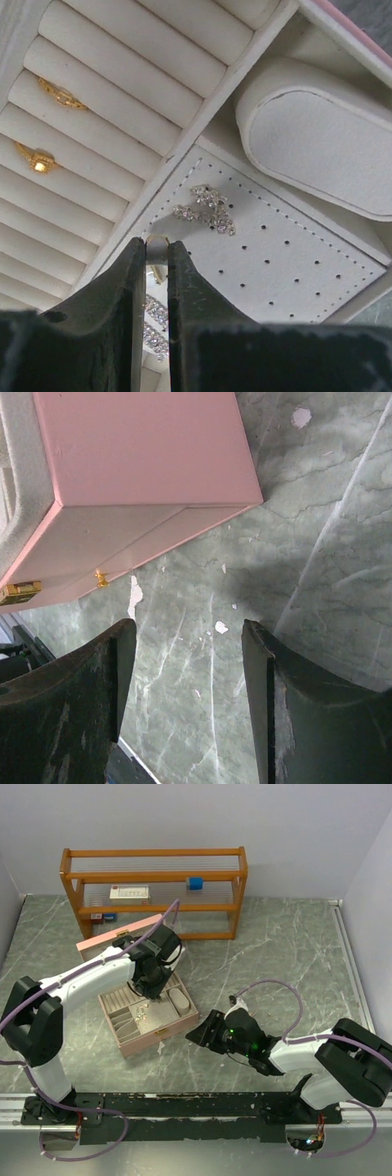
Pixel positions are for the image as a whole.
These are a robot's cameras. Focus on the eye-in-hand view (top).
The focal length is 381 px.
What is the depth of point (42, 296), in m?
0.188
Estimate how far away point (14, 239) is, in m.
0.170
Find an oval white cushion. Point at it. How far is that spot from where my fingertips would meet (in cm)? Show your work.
Where the fingertips would meet: pixel (160, 244), depth ≈ 14.9 cm
Oval white cushion: pixel (341, 154), depth ≈ 12.3 cm
Ahead = object depth - fingertip depth = 12.3 - 14.9 = -2.6 cm
Right of the fingertips ≈ 6.0 cm
Down from the fingertips ≈ -3.2 cm
Distance = √(ahead² + right² + down²) = √((-2.6)² + 6.0² + (-3.2)²) = 7.3 cm
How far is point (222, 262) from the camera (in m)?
0.160
